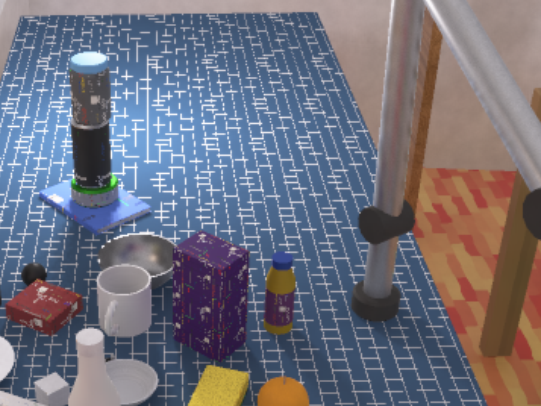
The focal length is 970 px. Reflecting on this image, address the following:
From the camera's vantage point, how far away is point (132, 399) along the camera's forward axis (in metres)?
1.281

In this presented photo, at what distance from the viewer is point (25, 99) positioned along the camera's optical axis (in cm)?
210.5

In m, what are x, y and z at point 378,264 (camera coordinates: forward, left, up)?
(1.429, -0.156, -0.090)

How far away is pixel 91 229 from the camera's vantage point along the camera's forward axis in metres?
1.644

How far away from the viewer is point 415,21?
1.256 metres

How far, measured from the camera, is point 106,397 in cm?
105.7

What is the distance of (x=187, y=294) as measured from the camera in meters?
1.343

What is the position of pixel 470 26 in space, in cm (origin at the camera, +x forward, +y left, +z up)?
(111.0, -22.0, 19.5)

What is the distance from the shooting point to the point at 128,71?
2.255m

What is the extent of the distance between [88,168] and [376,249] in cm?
54.0

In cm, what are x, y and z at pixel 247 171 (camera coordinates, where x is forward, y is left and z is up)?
(185.8, 4.4, 5.9)

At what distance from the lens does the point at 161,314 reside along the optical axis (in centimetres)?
145.5

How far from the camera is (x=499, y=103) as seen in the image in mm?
1044
